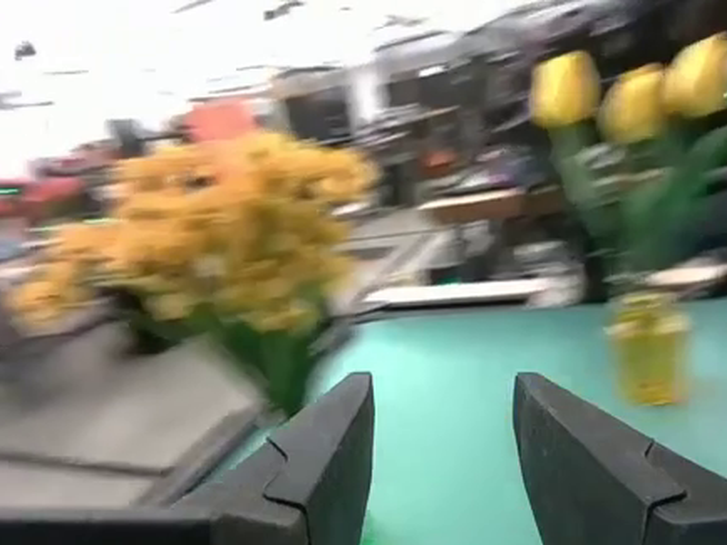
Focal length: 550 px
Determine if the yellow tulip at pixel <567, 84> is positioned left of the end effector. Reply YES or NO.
NO

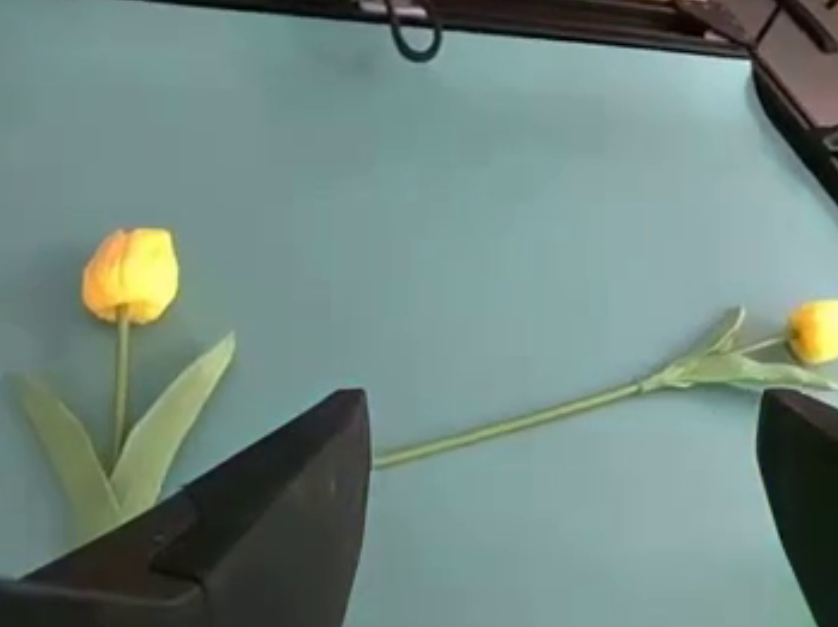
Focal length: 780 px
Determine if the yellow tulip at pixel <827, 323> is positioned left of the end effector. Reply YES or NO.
NO

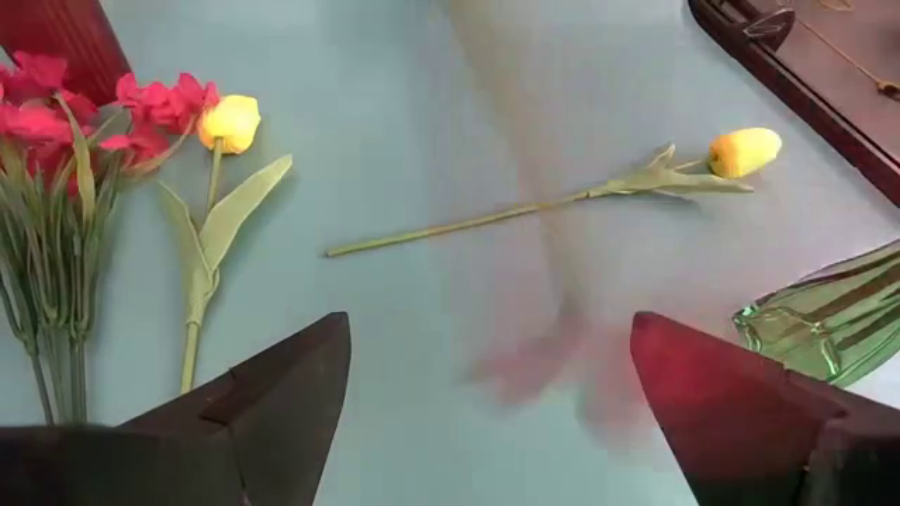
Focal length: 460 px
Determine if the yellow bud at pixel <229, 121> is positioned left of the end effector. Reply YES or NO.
YES

